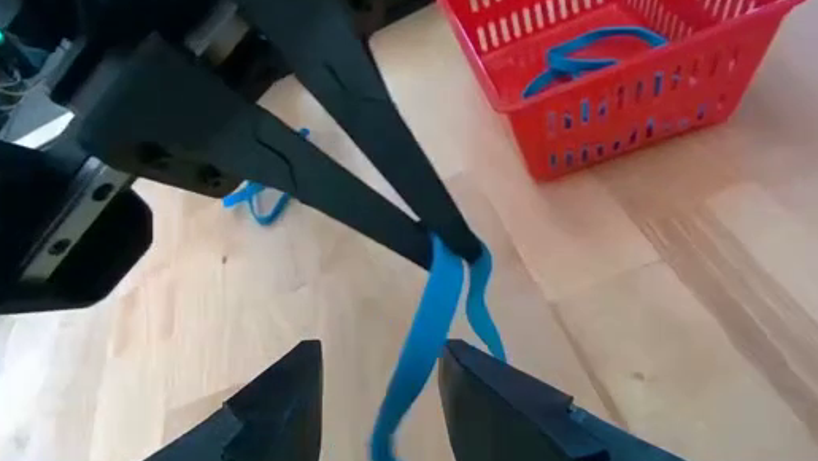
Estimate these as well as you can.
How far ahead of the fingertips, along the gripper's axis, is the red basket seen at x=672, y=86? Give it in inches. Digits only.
4.9

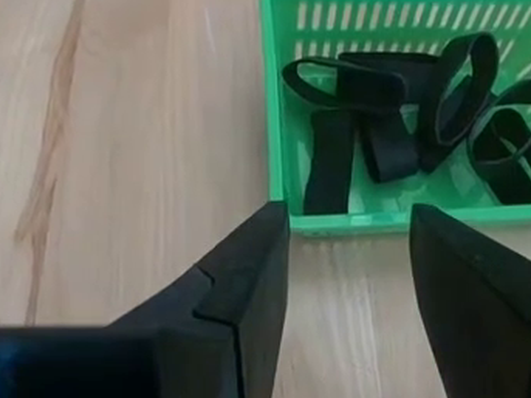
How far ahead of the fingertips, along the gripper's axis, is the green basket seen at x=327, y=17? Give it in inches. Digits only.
5.7

